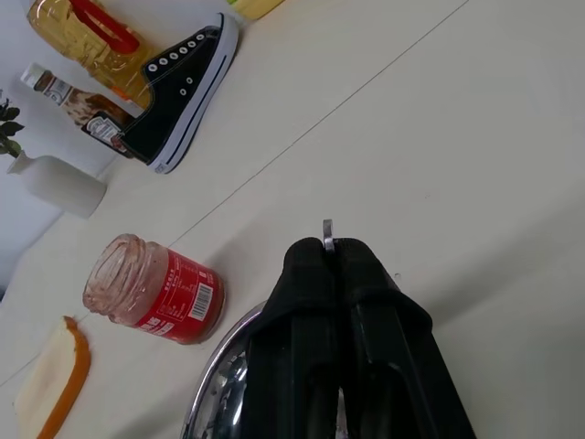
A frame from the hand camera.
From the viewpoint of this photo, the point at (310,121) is 32cm away.
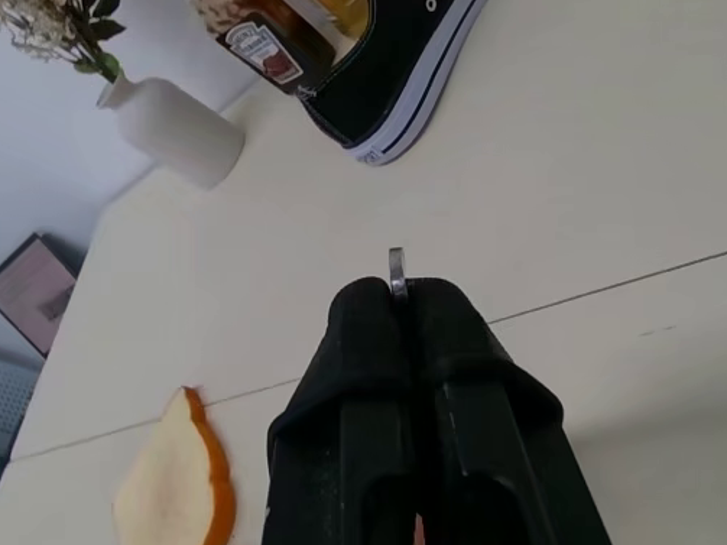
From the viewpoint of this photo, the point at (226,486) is 37cm away.
